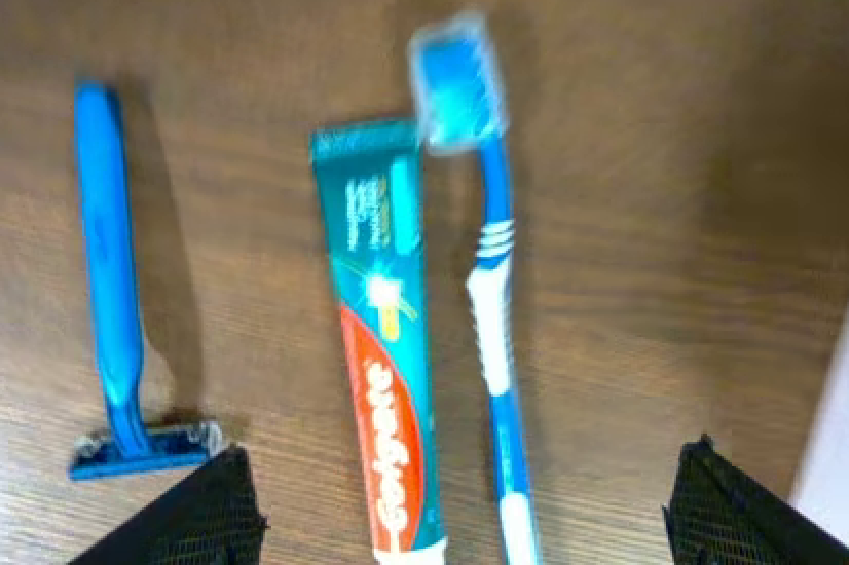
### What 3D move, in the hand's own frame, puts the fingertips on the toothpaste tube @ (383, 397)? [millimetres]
Left: 24 mm, down: 50 mm, forward: 81 mm

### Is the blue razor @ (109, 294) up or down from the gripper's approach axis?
Down

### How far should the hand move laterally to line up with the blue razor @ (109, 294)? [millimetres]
Left: 101 mm

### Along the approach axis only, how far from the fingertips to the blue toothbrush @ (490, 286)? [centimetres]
10.2 cm

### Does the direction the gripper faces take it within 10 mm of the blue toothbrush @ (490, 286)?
No

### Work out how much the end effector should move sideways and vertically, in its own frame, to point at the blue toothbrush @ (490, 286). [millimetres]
Right: 6 mm, down: 26 mm

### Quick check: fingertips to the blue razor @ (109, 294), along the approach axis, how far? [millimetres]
91 mm

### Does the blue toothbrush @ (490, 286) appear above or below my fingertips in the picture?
Above

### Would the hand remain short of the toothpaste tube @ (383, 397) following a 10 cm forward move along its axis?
No

